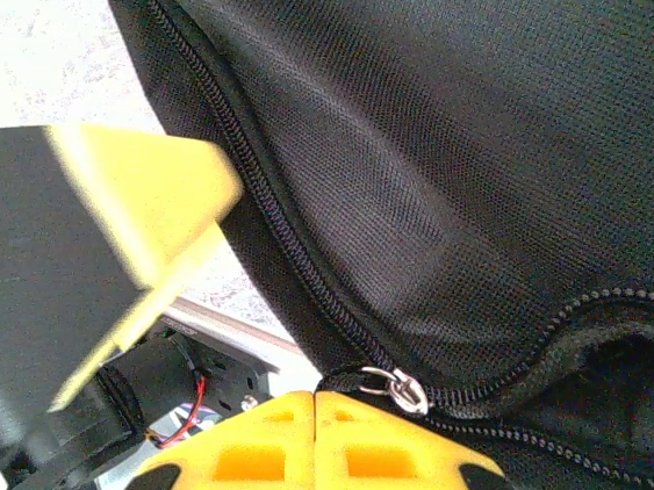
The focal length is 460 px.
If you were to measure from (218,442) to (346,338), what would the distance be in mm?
76

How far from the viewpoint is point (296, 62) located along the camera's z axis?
0.469 ft

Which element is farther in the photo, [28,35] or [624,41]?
[28,35]

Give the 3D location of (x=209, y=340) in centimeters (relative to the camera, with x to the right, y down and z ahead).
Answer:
(-9.7, 7.9, 37.1)

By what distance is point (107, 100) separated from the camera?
362mm

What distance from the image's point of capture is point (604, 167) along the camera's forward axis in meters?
0.11

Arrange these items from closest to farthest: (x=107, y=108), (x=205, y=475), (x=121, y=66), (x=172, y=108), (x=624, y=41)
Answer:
(x=205, y=475), (x=624, y=41), (x=172, y=108), (x=121, y=66), (x=107, y=108)

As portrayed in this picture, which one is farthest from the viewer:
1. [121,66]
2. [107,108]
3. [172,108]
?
[107,108]

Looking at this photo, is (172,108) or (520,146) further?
(172,108)

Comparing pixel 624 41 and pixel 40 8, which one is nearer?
pixel 624 41

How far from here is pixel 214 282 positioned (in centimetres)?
34.9

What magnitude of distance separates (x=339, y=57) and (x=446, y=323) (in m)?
0.09

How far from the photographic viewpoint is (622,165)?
0.11m

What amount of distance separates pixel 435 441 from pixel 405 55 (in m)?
0.11

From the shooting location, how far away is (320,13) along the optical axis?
0.14 m

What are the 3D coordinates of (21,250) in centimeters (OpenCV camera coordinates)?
(-6.2, 0.1, 9.0)

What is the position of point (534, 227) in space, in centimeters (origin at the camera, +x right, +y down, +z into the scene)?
(5.8, -0.5, 12.8)

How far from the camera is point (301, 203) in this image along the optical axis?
15.1 cm

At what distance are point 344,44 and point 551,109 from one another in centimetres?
6.2

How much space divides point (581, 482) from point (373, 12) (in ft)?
0.45

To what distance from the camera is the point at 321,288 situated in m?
0.15

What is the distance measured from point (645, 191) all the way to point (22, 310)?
14.2cm

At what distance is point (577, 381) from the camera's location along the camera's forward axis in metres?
0.12
